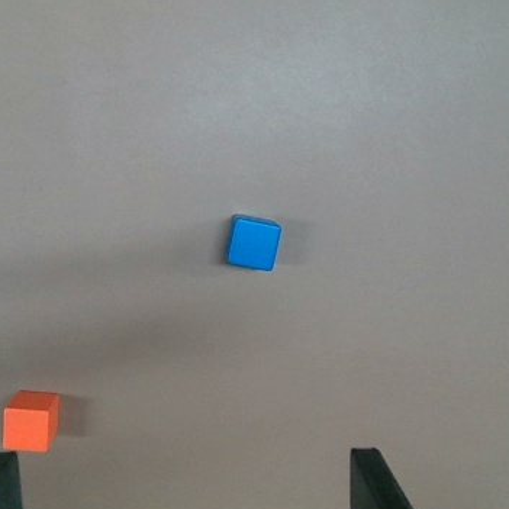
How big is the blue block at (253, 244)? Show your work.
Physical size ~ 5.1 cm
Endpoints: (249, 266), (258, 219)
Apparent size = sqrt((258 - 249)**2 + (266 - 219)**2) = 48 px
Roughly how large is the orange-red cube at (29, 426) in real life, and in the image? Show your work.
Physical size ~ 6.5 cm
Endpoints: (28, 449), (33, 392)
Apparent size = sqrt((33 - 28)**2 + (449 - 392)**2) = 57 px
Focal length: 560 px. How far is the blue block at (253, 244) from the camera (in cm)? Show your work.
Distance from the camera = focal length * physical size / apparent size = 560 * 5.1 / 48 = 59.5 cm
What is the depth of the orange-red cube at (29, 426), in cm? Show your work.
Distance from the camera = focal length * physical size / apparent size = 560 * 6.5 / 57 = 63.9 cm
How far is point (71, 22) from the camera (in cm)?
59.8
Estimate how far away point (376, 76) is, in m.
0.614
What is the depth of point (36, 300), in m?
0.650
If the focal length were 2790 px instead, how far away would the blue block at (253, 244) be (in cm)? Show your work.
Distance from the camera = focal length * physical size / apparent size = 2790 * 5.1 / 48 = 296.4 cm
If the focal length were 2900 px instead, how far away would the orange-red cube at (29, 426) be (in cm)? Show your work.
Distance from the camera = focal length * physical size / apparent size = 2900 * 6.5 / 57 = 330.7 cm
